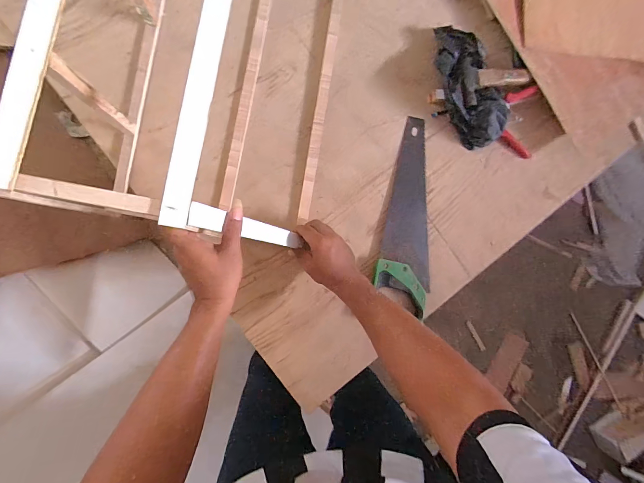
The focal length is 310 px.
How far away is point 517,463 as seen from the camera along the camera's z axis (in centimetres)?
26.2

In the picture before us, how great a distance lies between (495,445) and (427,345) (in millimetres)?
135

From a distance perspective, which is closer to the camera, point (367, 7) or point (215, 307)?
point (215, 307)

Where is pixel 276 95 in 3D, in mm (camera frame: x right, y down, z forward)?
(-89, -282, 602)

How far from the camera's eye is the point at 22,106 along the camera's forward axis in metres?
0.340

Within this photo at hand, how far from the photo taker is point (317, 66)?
60.8cm

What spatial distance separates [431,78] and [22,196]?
0.687m

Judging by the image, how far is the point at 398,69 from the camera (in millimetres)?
637

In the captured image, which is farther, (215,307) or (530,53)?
(530,53)

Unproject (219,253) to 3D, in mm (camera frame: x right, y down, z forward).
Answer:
(-133, 15, 403)

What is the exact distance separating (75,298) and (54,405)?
0.323 meters

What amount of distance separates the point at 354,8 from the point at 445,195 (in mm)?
414

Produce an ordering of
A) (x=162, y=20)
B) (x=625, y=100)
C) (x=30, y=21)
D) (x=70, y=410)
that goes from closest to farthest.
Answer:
(x=30, y=21), (x=162, y=20), (x=625, y=100), (x=70, y=410)

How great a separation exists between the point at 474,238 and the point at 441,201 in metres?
0.104

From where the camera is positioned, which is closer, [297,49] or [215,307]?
[215,307]

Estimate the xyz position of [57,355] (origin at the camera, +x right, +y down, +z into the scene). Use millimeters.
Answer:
(-769, 331, 904)

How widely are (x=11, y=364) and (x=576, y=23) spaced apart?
62.98 inches

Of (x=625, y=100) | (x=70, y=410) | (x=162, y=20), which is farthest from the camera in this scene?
(x=70, y=410)

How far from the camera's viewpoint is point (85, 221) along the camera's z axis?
1006mm

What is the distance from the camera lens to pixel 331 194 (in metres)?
0.610

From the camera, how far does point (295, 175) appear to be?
60.3cm

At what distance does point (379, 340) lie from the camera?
44.8 centimetres

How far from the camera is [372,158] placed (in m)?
0.627
